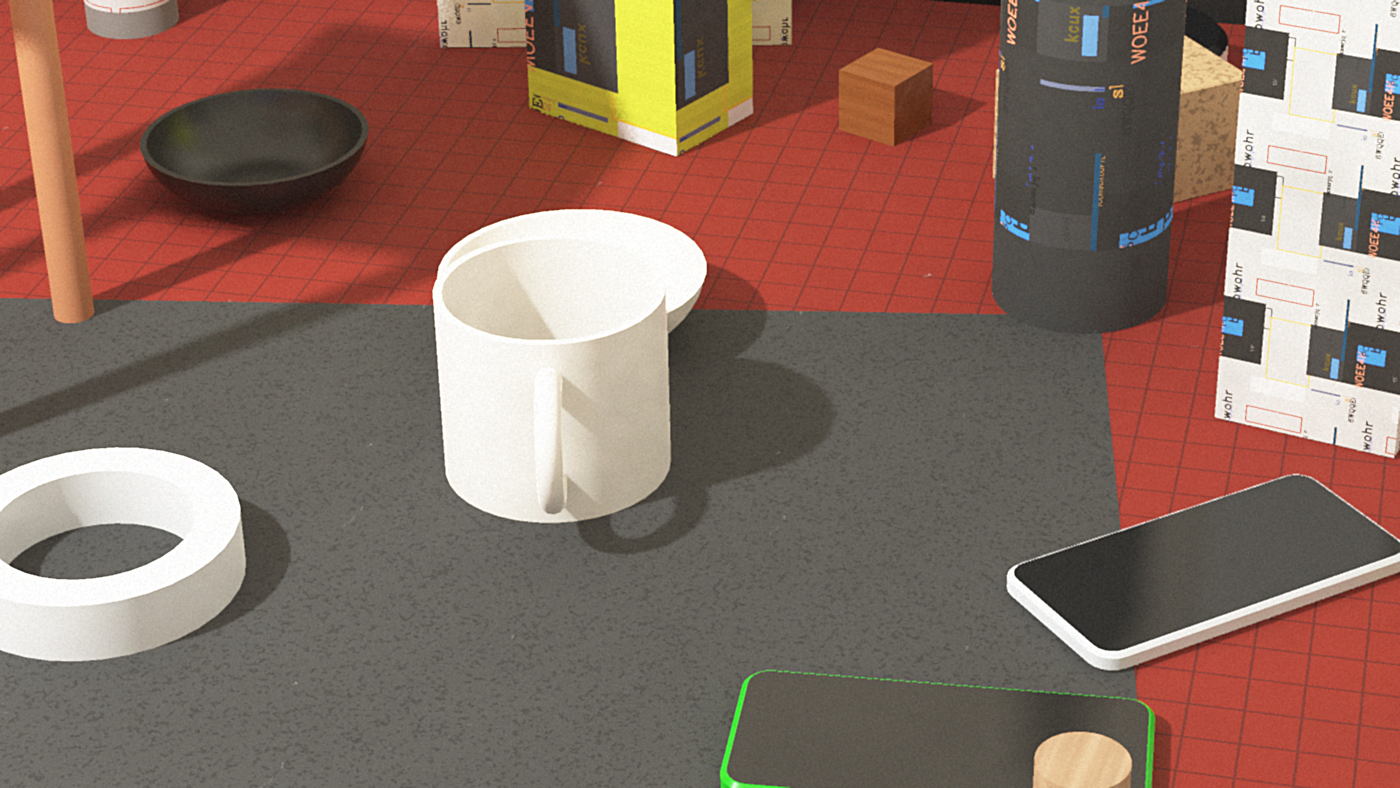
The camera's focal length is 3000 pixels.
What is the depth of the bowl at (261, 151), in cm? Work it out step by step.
Real span ≈ 10.4 cm
Endpoints: (144, 158), (365, 145)
Span in the image = √((365 − 144)² + (158 − 145)²) = 221 px
Distance = focal length × real span / span in the image = 3000 × 10.4 / 221 = 141.2 cm
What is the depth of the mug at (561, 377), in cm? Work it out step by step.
Real span ≈ 8.8 cm
Endpoints: (440, 386), (667, 370)
Span in the image = √((667 − 440)² + (386 − 370)²) = 228 px
Distance = focal length × real span / span in the image = 3000 × 8.8 / 228 = 115.8 cm
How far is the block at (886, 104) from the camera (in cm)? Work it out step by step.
Real span ≈ 4.7 cm
Endpoints: (886, 50), (886, 143)
Span in the image = 143 − 50 = 93 px
Distance = focal length × real span / span in the image = 3000 × 4.7 / 93 = 151.6 cm
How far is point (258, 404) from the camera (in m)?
1.240
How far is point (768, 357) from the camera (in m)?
1.266
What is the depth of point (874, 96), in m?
1.437
